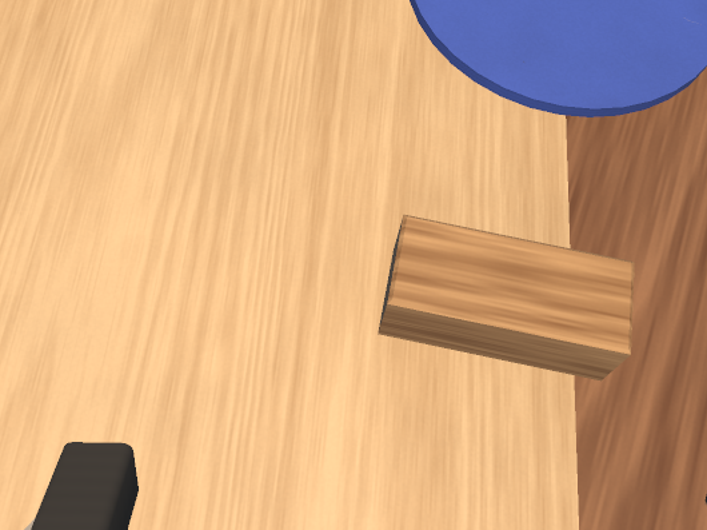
* **the block at column 508, row 298 depth from viewpoint:** 18 cm
* **left or right from the gripper to pixel column 507, row 289:** Right
* **tool tip to pixel column 507, row 289 along axis:** 7 cm
